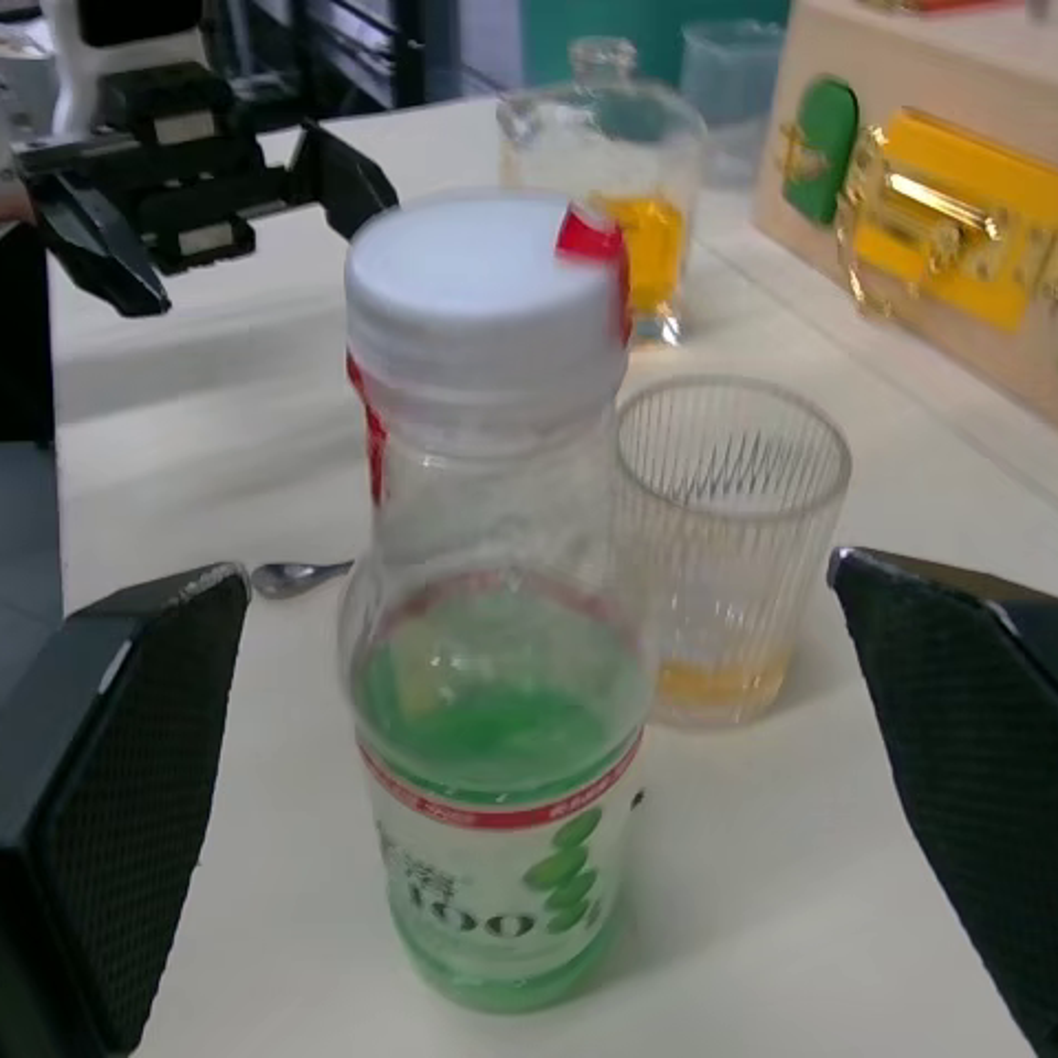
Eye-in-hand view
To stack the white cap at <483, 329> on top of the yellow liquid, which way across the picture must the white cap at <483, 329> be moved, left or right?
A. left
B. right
B
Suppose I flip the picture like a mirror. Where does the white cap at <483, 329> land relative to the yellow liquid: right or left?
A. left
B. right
B
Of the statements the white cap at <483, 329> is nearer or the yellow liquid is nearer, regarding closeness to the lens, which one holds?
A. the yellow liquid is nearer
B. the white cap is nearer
B
